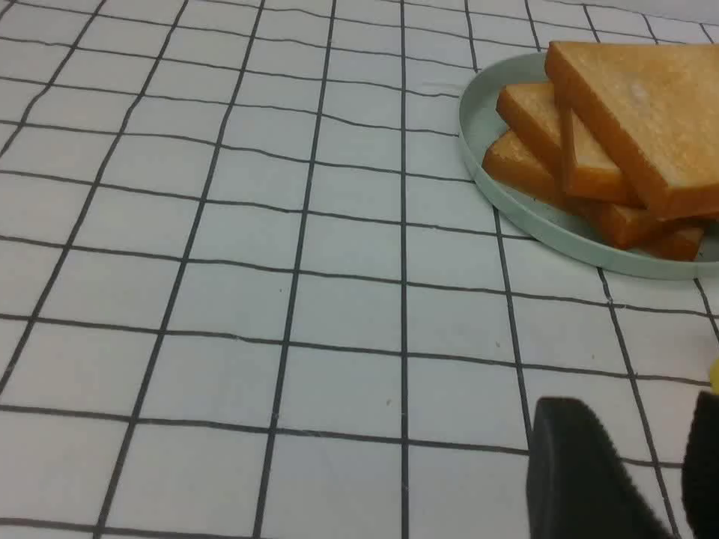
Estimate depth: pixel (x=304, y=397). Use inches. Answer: roughly 9.9 in
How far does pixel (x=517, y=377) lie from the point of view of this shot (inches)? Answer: roughly 10.6 in
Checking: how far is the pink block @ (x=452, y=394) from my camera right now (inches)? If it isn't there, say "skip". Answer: skip
